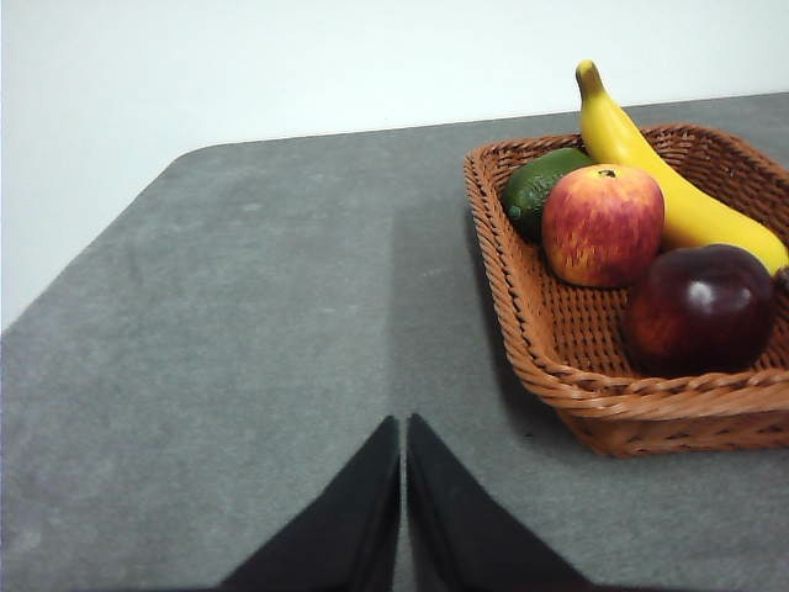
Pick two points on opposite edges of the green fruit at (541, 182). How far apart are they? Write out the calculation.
True span ≈ 6.6 cm
Endpoints: (514, 223), (565, 148)
Apparent span = sqrt((565 - 514)^2 + (223 - 148)^2) = 91 px
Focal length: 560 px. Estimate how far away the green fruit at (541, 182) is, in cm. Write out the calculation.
Depth = focal length * true span / apparent span = 560 * 6.6 / 91 = 40.6 cm
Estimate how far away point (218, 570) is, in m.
0.223
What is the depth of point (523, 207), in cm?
37.7
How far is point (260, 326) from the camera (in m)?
0.361
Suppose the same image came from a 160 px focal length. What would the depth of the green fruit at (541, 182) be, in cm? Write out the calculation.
Depth = focal length * true span / apparent span = 160 * 6.6 / 91 = 11.6 cm
